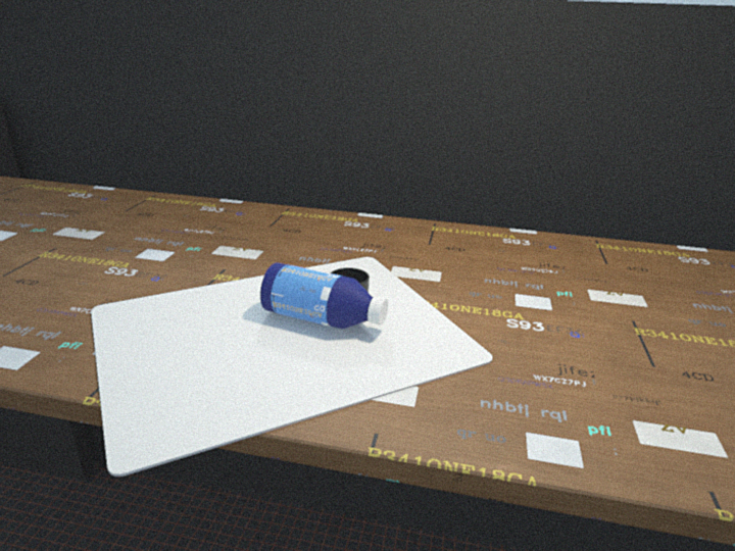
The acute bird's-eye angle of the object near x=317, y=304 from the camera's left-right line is 22°.
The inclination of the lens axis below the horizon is 26°.
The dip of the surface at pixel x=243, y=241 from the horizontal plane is 0°.
